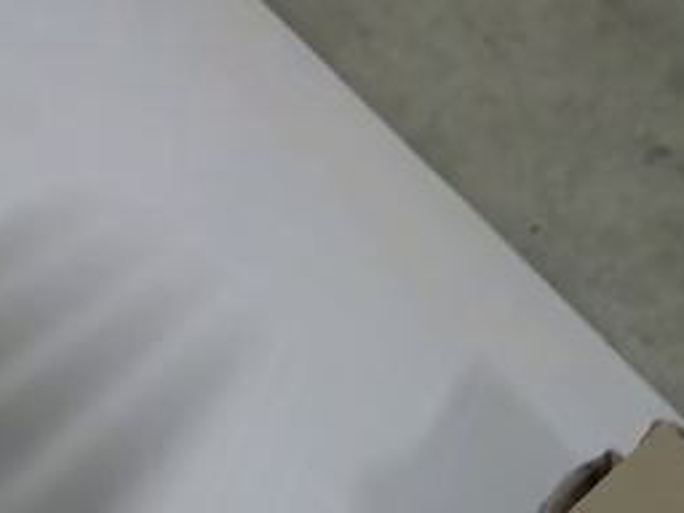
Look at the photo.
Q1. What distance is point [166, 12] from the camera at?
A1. ~565mm

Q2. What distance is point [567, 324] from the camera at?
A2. ~686mm

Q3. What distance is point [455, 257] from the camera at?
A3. ~623mm

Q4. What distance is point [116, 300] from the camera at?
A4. ~358mm

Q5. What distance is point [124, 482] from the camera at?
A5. ~306mm

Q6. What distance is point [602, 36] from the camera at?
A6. ~660mm

